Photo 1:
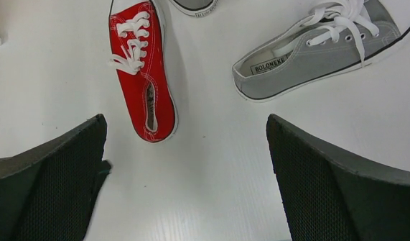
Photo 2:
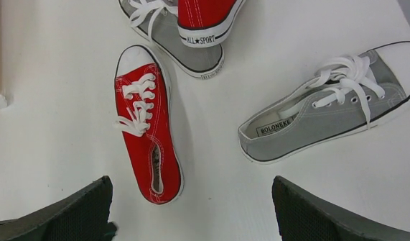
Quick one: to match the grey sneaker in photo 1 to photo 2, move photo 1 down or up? Down
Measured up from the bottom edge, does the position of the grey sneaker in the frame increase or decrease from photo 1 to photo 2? Decrease
